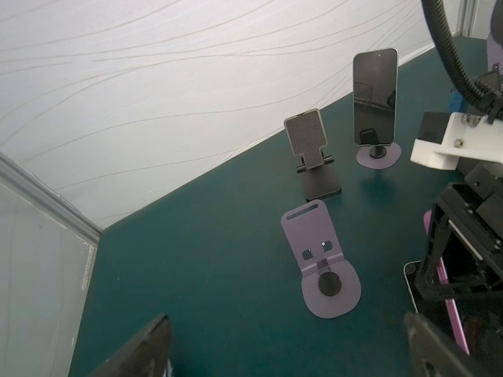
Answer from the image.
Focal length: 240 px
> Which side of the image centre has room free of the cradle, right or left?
left
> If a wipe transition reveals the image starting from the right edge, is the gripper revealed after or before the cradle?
after
